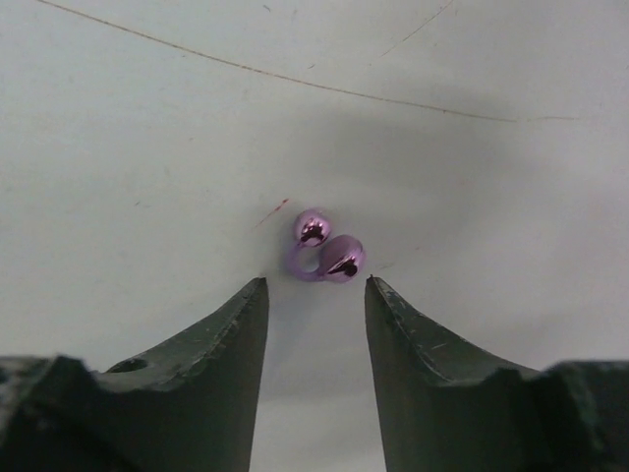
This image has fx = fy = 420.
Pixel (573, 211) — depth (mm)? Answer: About 250 millimeters from the camera.
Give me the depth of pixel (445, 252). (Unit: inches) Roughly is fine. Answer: It's 8 inches away.
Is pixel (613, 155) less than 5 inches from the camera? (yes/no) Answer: no
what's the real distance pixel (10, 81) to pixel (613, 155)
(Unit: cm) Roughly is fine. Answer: About 29 centimeters, straight-line.
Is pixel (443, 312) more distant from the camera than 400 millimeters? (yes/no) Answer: no
